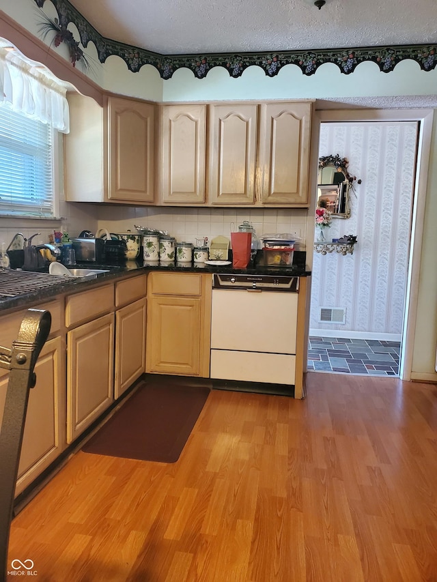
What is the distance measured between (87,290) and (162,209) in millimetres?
1615

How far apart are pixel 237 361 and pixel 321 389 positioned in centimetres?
69

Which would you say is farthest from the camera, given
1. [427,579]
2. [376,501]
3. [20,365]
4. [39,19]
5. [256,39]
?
[256,39]

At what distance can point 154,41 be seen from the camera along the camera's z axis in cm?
298

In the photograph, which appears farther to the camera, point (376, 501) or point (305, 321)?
point (305, 321)

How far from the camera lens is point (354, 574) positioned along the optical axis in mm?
1444

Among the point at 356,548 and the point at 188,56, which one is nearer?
the point at 356,548

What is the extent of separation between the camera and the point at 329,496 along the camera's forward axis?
1873mm

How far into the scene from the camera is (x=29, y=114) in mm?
2607

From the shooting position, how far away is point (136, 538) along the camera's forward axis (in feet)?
5.20

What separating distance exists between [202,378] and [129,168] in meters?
1.63

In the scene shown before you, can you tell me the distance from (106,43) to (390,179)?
308cm

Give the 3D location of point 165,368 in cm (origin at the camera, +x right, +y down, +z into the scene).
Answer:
(-39, 57, 312)

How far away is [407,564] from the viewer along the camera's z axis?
4.92ft

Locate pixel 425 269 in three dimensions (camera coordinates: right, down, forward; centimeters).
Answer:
(160, -17, 331)

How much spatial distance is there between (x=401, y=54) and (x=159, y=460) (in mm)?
3040

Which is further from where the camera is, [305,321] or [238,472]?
[305,321]

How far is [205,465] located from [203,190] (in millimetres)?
1982

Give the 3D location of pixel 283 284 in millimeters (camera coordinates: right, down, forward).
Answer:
(433, -46, 2877)

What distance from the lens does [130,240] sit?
336 cm

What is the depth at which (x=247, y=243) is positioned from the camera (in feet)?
10.2

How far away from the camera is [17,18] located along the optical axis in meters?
2.05

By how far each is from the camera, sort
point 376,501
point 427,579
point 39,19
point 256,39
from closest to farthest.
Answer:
point 427,579, point 376,501, point 39,19, point 256,39
